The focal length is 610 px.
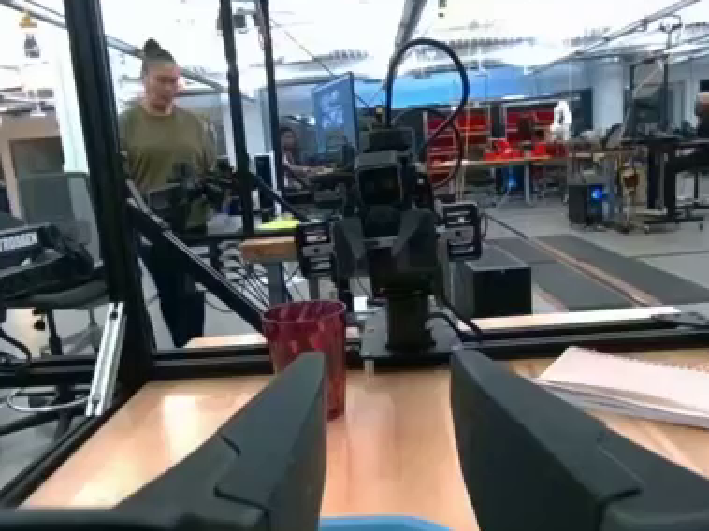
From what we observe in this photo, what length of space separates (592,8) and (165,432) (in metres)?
6.03

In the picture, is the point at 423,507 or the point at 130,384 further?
the point at 130,384

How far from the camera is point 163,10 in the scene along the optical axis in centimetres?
511.6

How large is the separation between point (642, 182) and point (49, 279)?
5762mm

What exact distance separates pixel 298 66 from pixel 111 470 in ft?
17.05

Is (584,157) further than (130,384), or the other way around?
(584,157)

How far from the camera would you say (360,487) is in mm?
505

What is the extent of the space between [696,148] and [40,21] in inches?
231.82

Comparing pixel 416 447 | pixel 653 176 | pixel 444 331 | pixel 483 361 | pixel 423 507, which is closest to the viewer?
pixel 483 361

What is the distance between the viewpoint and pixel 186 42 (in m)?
5.21

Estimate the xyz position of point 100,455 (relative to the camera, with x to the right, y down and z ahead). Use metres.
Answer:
(-0.257, 0.192, 0.600)

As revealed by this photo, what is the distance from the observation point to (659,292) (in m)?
3.91

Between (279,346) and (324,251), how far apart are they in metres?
0.11

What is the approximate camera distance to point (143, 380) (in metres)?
0.81

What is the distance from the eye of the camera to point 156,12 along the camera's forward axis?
5.10 meters

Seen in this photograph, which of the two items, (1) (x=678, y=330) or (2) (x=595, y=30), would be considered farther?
(2) (x=595, y=30)

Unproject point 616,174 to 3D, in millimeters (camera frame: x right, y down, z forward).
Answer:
(2422, -836, 5663)

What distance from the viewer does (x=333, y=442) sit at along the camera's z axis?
1.944ft

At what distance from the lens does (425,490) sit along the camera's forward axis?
1.609ft

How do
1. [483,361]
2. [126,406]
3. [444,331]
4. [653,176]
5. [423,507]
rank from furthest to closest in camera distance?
[653,176], [444,331], [126,406], [423,507], [483,361]

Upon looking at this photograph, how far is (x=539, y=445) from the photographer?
0.235ft

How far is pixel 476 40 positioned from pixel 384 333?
5.34m

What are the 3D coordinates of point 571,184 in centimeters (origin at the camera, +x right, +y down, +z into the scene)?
(207.2, -77.4, 584.9)
